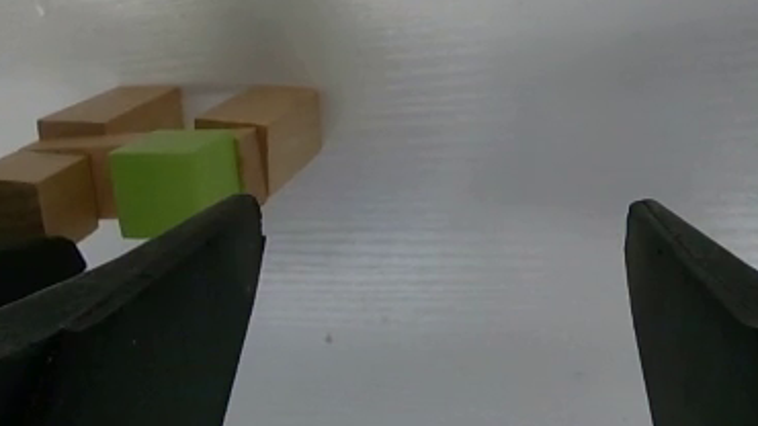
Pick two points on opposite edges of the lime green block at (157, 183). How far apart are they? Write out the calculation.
True size ≈ 3.4 cm
Edges: (113, 190), (239, 172)
Apparent size = sqrt((239 - 113)^2 + (190 - 172)^2) = 127 px
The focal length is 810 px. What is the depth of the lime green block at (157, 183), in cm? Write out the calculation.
Depth = focal length * true size / apparent size = 810 * 3.4 / 127 = 21.7 cm
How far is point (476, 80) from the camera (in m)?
0.285
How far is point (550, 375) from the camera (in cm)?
31.0
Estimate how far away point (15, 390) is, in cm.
7.1
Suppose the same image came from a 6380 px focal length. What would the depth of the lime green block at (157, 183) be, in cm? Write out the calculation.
Depth = focal length * true size / apparent size = 6380 * 3.4 / 127 = 170.8 cm
